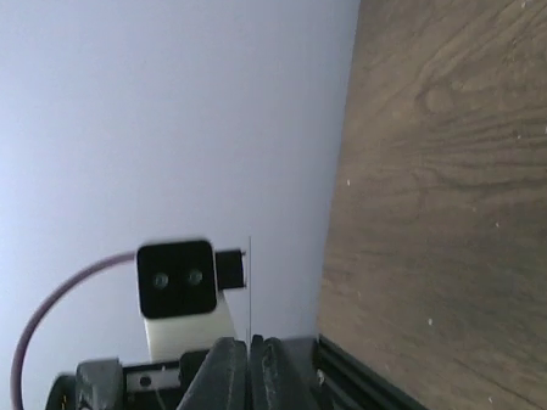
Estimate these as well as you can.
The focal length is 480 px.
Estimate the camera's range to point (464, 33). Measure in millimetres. Around 428 millimetres.
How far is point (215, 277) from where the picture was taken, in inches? Around 10.1 inches.
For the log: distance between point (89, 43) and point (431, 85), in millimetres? Around 480 millimetres.
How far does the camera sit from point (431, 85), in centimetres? Around 46.9 centimetres.
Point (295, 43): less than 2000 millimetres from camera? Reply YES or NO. YES.
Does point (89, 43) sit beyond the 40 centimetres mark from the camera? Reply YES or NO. YES.
